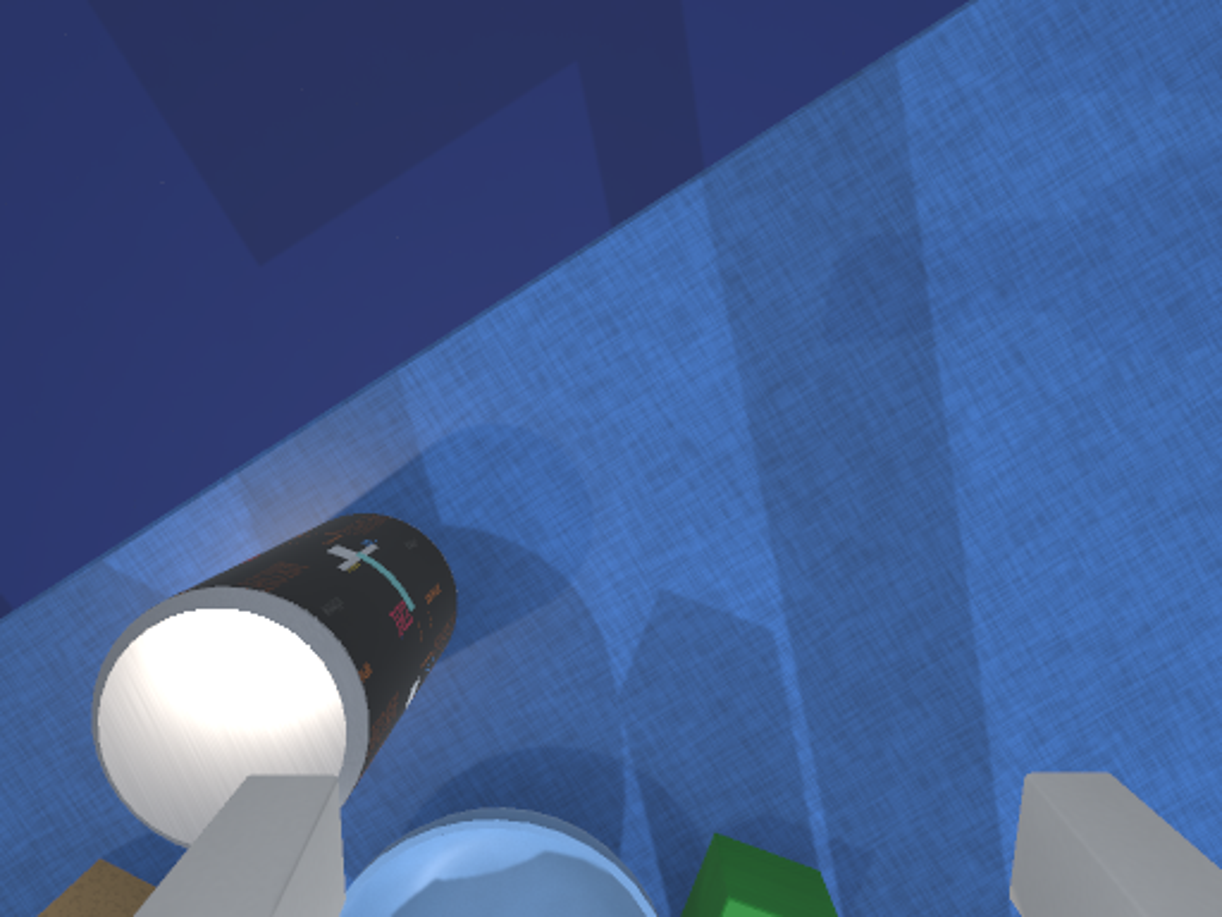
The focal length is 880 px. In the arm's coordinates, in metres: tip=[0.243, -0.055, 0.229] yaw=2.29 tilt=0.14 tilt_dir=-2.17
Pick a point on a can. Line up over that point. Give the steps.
Can: pixel (273, 669)
Where the gripper would land: (638, 510)
Gap right in the image ≈ -0.086 m
Gap up in the image ≈ -0.019 m
Image right, in the arm's axes = (cos(yaw), sin(yaw)) = (cos(2.29), sin(2.29)) = (-0.659, 0.752)
Image up, in the arm's axes = (-sin(yaw), cos(yaw)) = (-0.752, -0.659)
Move = gap right · image right + gap up · image up = -0.086 · (-0.659, 0.752) + (-0.019) · (-0.752, -0.659) = (0.071, -0.052) m
Goal = tip + move = (0.243, -0.055) + (0.071, -0.052) = (0.314, -0.107) m
Length of the move = √(0.071² + (-0.052)²) = 0.088 m
Lined up to begin with (within 0.02 m)? 0.088 ≥ 0.02, so no
